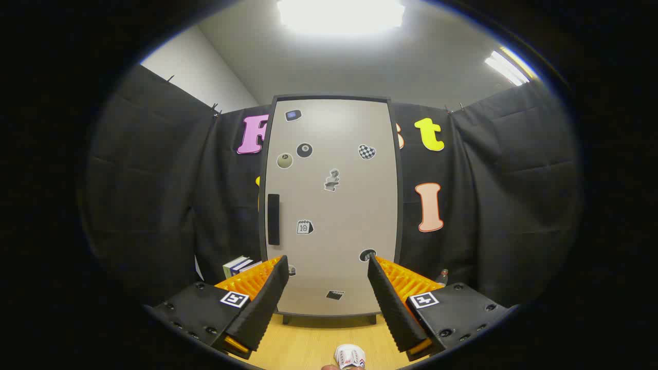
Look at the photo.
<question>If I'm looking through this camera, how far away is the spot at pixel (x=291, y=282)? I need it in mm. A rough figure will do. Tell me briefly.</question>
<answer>It's 367mm away.</answer>
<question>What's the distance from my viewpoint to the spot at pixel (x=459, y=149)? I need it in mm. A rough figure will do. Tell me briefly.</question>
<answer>Estimated at 894mm.</answer>
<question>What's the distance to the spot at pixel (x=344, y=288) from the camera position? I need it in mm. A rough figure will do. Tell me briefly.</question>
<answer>It's about 370mm away.</answer>
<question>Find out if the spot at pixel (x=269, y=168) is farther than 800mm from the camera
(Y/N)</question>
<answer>N</answer>
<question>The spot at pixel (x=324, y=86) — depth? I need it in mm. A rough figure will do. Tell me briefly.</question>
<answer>About 2002mm from the camera.</answer>
